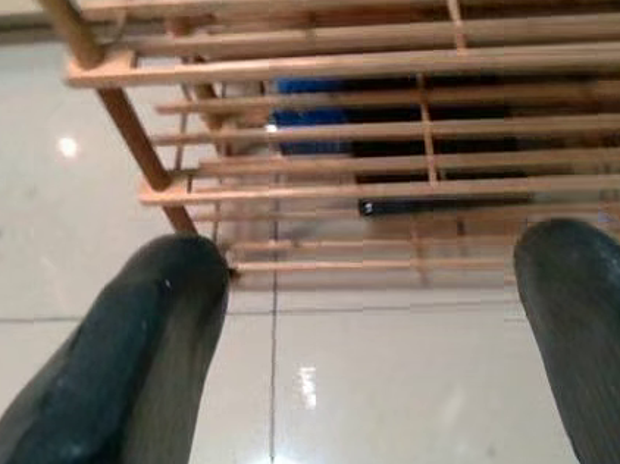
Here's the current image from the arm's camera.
### Say whether the spot at pixel (x=140, y=291) sits closer to the lens than the spot at pixel (x=253, y=72) does. Yes or no?
yes

### depth of the spot at pixel (x=541, y=234) relative to the spot at pixel (x=137, y=392), how much more
[m]
0.032 m

### What's the range from the camera to the spot at pixel (x=498, y=25)? [m]
0.427 m

### What's the distance to the spot at pixel (x=354, y=297) from the camera position? [m]
0.832 m

### Find the depth of the spot at pixel (x=331, y=298). [m]
0.834 m

